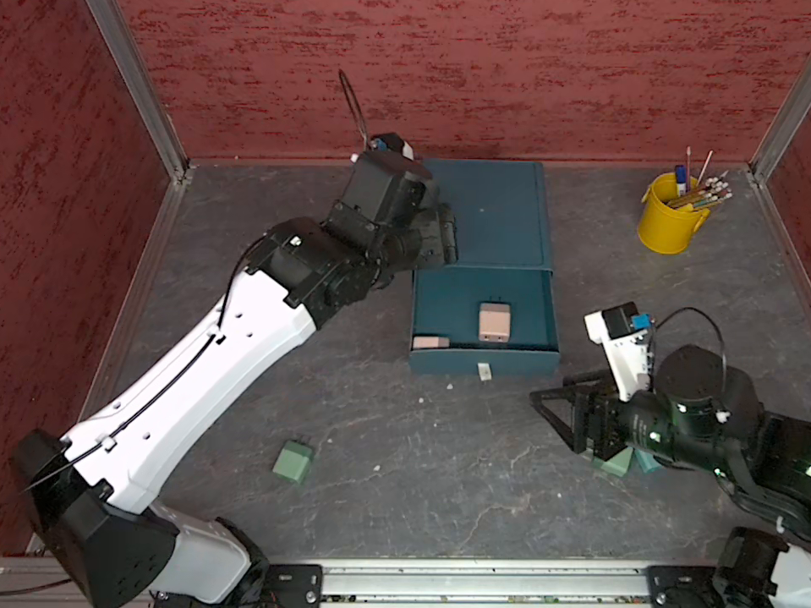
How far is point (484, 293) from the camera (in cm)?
82.9
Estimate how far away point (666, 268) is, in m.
1.084
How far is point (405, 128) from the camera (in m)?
1.204
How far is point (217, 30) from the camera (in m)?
1.037
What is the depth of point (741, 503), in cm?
50.8
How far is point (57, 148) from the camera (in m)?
0.887
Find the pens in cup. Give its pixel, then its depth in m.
(702, 189), 0.972 m
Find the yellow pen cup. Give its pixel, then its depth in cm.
(665, 228), 105.9 cm
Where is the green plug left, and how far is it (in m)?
(294, 462), 0.842 m
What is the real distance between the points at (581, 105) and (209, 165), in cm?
74.6
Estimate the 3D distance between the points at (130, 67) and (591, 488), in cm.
100.1
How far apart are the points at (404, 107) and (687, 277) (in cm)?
59.8
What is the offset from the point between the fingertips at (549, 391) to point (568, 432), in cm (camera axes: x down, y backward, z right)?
2.5, 6.3, 0.9
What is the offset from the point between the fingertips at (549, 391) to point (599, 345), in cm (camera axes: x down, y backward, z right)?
-6.5, 6.8, 3.9
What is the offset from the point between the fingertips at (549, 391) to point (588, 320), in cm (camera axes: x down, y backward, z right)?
-8.8, 5.6, 3.1
